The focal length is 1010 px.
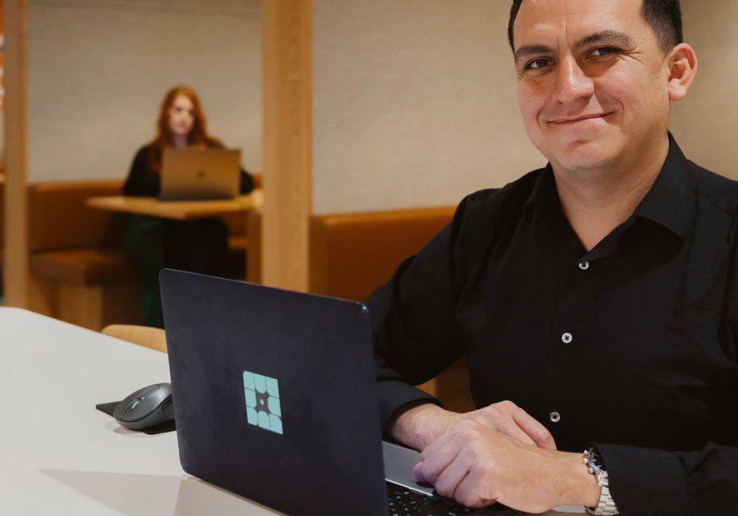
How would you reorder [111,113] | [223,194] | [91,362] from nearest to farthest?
[91,362]
[223,194]
[111,113]

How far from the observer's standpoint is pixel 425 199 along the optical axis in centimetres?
441

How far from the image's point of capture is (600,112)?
62.4 inches

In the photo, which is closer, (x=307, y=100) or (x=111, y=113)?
(x=307, y=100)

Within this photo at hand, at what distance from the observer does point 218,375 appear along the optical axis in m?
1.30

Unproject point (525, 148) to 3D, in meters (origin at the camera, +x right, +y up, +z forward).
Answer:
(0.75, 0.53, 4.80)

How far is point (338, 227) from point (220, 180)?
1809 mm

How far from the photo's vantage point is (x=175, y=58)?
6.95 metres

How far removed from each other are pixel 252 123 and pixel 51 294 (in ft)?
7.61

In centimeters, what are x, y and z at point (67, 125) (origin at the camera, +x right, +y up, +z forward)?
(-188, 83, 630)

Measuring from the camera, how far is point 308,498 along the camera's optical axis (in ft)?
4.05

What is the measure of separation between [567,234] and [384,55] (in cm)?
261

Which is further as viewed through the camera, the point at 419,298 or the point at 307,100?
the point at 307,100

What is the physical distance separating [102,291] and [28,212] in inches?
27.7

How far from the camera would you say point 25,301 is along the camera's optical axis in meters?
6.13

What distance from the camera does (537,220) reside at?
174 cm

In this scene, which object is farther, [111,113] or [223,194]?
[111,113]

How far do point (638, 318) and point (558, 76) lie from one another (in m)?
0.40

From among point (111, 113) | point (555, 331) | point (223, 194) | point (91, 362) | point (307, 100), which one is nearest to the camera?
point (555, 331)

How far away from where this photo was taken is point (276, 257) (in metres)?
4.02

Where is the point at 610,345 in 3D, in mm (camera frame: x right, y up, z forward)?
(381, -138, 1583)

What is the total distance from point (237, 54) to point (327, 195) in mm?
3726

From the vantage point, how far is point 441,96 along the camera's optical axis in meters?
4.41
